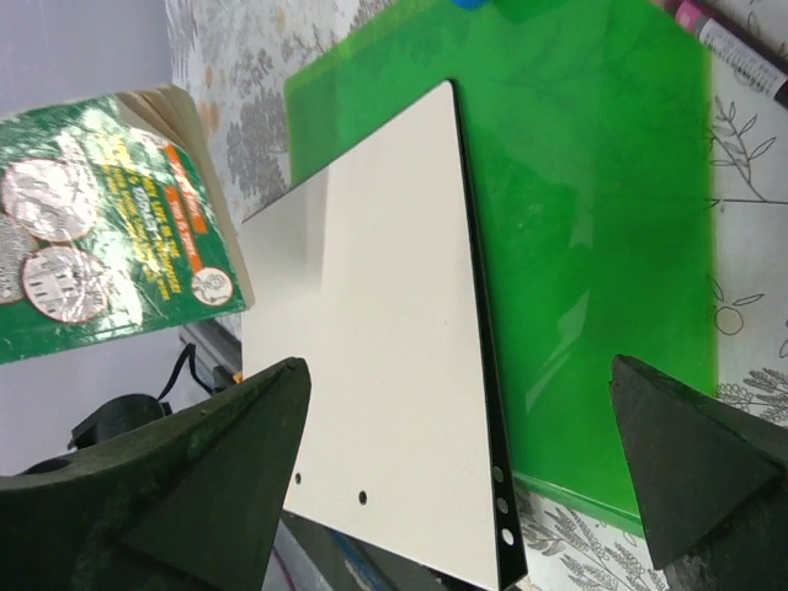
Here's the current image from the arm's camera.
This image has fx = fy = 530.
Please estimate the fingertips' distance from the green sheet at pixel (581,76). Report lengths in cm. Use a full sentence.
From the fingertips, the distance to the green sheet comes to 12.4 cm.
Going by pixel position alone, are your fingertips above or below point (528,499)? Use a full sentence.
The fingertips appear above point (528,499) in the picture.
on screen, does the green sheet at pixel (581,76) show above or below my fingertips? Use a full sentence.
In the image, the green sheet at pixel (581,76) is above the fingertips.
